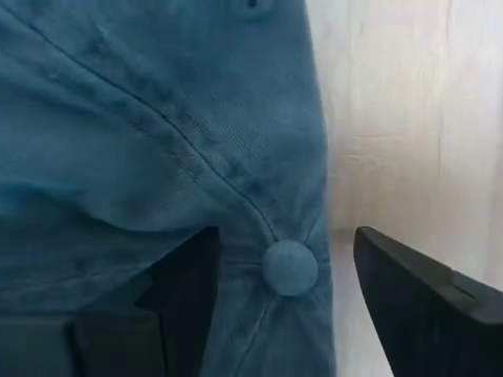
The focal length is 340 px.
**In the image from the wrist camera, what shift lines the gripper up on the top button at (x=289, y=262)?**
0.002 m to the left; 0.002 m down

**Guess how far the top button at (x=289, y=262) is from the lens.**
0.104 m

